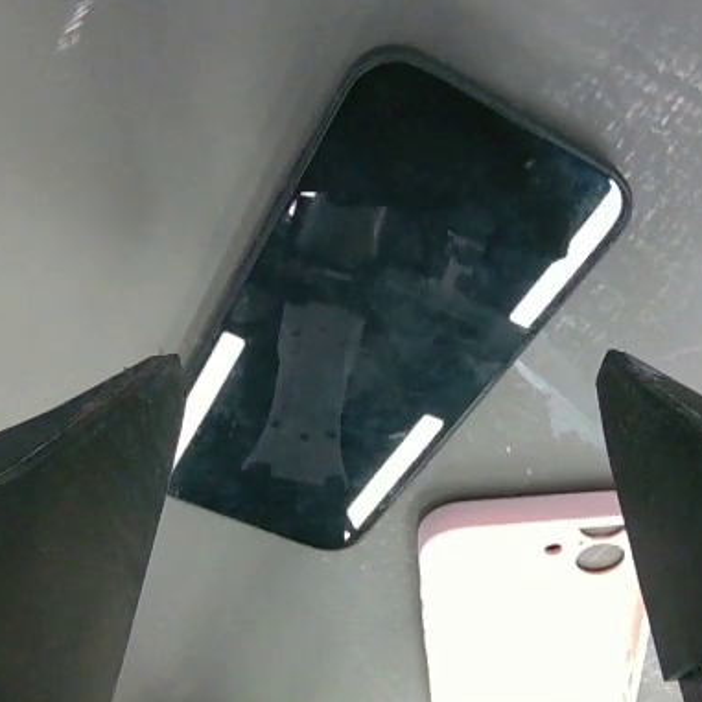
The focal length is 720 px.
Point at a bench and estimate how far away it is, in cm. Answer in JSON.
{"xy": [6, 59], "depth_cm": 15.3}
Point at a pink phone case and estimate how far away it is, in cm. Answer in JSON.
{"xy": [533, 612], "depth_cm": 25.4}
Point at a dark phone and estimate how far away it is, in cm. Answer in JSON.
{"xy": [400, 264], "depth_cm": 17.3}
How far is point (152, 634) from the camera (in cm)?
26.2
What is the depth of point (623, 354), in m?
0.142
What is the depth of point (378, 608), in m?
0.254
